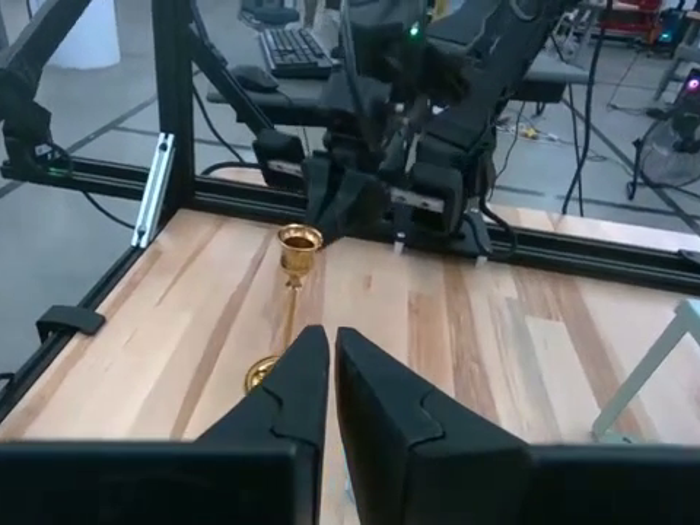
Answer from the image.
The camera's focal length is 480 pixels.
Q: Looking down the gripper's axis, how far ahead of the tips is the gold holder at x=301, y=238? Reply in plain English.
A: Depth-wise, along the approach, the gold holder at x=301, y=238 lies in front of the fingers by 0.226 meters.
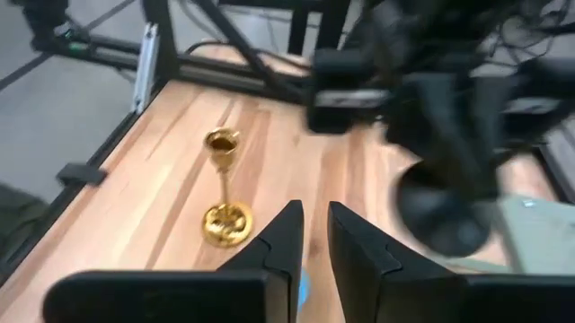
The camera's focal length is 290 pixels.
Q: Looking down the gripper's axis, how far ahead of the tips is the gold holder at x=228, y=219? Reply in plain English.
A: Depth-wise, along the approach, the gold holder at x=228, y=219 lies in front of the fingers by 0.228 meters.
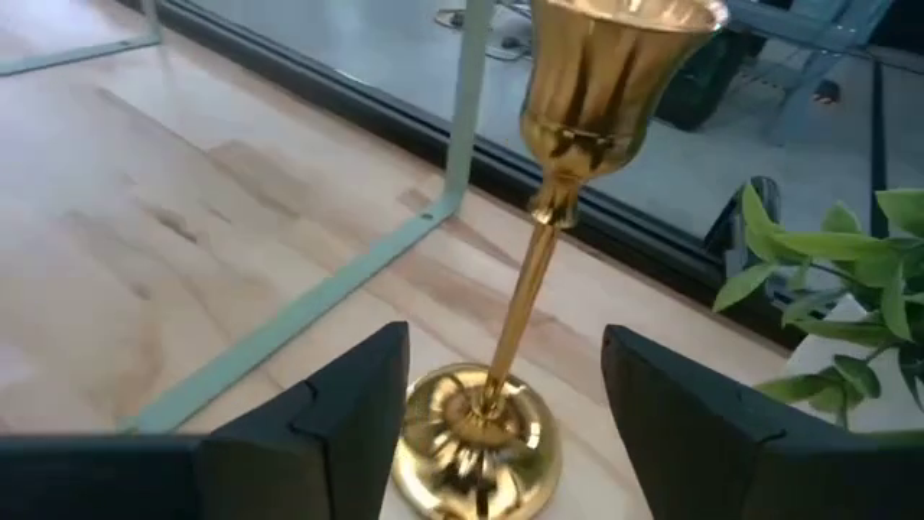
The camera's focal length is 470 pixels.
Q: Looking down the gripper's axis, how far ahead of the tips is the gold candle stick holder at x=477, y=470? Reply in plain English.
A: Depth-wise, along the approach, the gold candle stick holder at x=477, y=470 lies in front of the fingers by 0.034 meters.
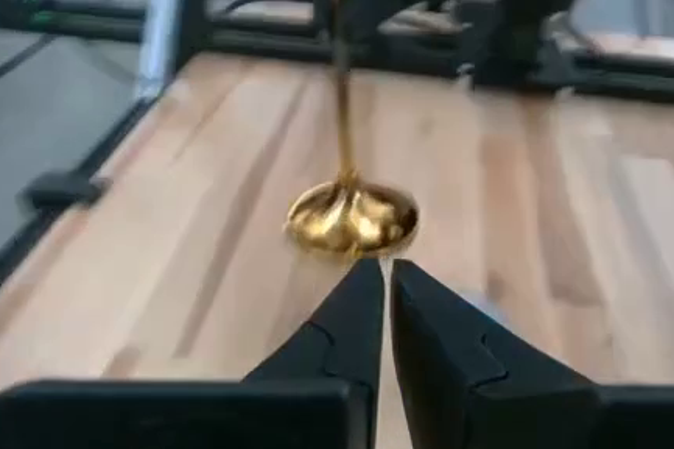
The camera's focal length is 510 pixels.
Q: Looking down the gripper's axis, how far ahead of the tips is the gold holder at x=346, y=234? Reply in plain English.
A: Depth-wise, along the approach, the gold holder at x=346, y=234 lies in front of the fingers by 0.223 meters.
